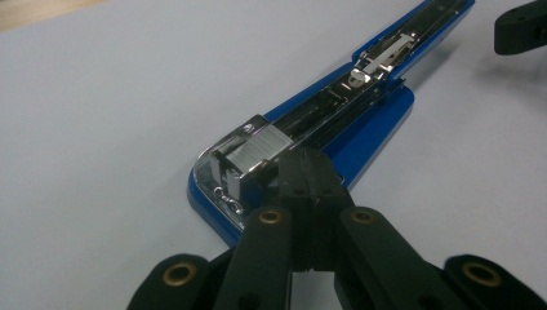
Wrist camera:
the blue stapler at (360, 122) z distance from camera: 14 cm
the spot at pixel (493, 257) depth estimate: 12 cm
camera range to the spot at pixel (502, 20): 17 cm
